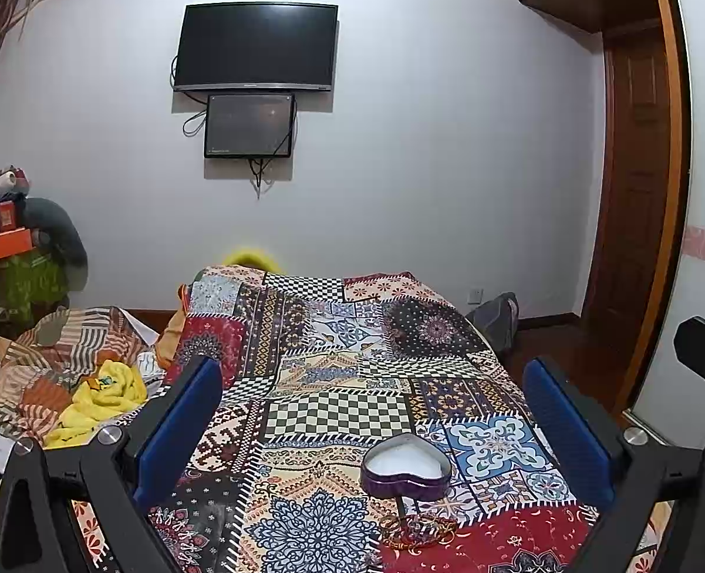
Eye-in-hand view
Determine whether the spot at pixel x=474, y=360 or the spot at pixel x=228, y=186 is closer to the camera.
the spot at pixel x=474, y=360
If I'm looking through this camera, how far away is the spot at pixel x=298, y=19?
approx. 4.3 feet
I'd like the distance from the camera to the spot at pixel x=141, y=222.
approx. 5.0 feet
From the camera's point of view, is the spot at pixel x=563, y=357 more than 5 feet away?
yes
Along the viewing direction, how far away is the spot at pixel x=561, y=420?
approx. 0.3 feet
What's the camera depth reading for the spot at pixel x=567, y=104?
approx. 5.6 feet
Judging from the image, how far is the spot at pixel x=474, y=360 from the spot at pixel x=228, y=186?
approx. 4.3 feet
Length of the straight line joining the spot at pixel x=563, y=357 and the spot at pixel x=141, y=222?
approx. 7.8 feet
